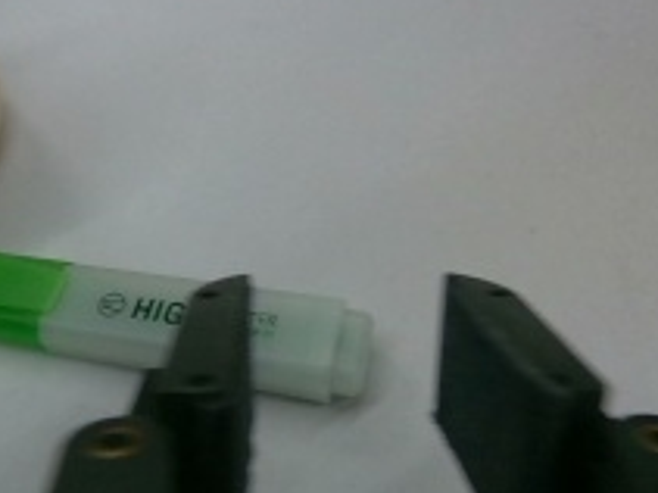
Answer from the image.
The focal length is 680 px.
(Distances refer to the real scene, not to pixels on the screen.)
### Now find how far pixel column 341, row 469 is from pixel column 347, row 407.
16 millimeters.

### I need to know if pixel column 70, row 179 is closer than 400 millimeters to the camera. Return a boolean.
True

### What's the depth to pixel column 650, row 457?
68 millimeters.

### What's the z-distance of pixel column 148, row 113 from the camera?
237 millimeters.

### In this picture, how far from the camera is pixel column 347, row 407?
170 millimeters.

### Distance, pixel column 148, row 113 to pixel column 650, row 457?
206 millimeters.

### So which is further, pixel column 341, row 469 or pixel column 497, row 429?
Pixel column 341, row 469.

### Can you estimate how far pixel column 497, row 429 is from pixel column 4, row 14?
274 millimeters.

